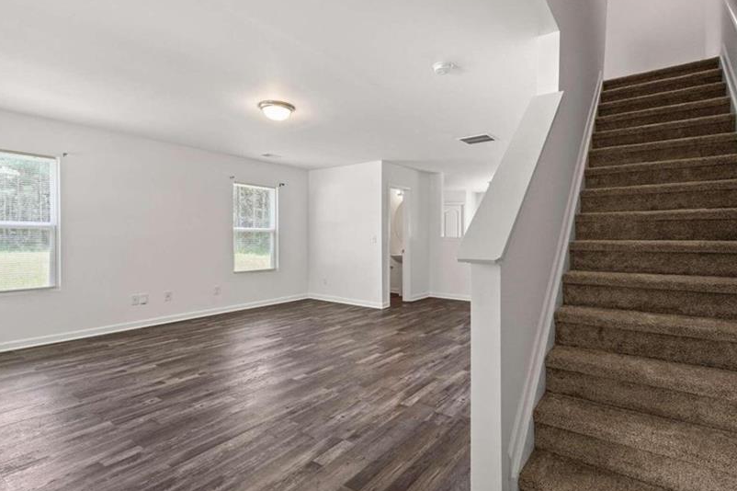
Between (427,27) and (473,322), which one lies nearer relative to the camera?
(473,322)

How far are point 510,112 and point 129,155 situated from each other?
459 cm

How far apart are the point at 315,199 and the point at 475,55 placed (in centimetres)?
487

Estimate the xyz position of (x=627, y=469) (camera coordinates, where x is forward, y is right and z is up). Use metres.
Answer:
(1.45, 1.01, -0.87)

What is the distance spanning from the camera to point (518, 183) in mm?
1669

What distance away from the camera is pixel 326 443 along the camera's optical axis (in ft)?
7.05

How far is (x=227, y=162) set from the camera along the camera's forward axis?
5.90 m

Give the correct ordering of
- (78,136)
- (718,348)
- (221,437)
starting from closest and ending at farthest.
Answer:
(718,348) < (221,437) < (78,136)

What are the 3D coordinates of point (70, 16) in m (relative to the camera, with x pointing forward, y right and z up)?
(2.22, -1.73, 1.34)

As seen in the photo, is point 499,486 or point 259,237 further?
point 259,237

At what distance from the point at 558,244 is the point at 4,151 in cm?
525

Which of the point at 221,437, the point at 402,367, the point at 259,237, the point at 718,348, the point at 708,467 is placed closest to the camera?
the point at 708,467

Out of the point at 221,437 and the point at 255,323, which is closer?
the point at 221,437

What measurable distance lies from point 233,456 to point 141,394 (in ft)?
4.10

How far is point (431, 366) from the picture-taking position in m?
3.41

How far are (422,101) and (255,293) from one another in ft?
13.9

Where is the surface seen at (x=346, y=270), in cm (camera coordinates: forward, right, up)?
(673, -37, -45)

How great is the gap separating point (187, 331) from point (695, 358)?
4.85 m

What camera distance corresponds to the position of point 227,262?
19.4 feet

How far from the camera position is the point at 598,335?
186cm

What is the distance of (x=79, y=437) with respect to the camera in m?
2.27

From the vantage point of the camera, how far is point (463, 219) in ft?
34.9

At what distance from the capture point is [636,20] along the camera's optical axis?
4.89m
